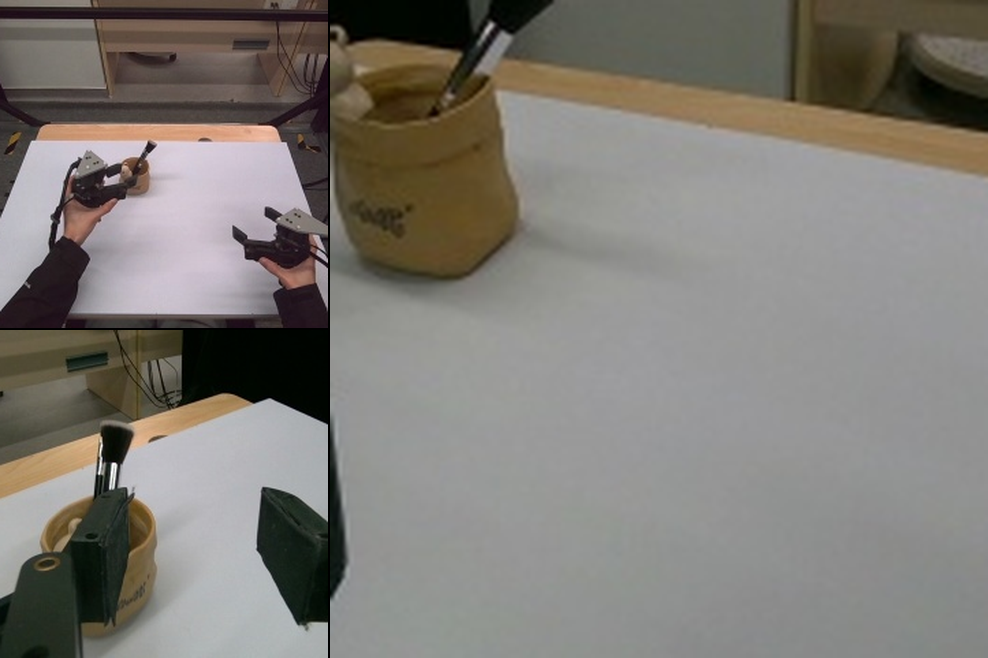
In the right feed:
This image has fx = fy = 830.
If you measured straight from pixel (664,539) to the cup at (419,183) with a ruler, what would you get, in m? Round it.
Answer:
approximately 0.19 metres
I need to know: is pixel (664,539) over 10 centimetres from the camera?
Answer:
yes
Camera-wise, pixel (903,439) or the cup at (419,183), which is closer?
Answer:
pixel (903,439)
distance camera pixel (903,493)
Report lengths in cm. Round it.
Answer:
approximately 27 centimetres
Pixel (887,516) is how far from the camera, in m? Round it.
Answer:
approximately 0.26 metres
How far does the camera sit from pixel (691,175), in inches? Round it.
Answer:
approximately 18 inches
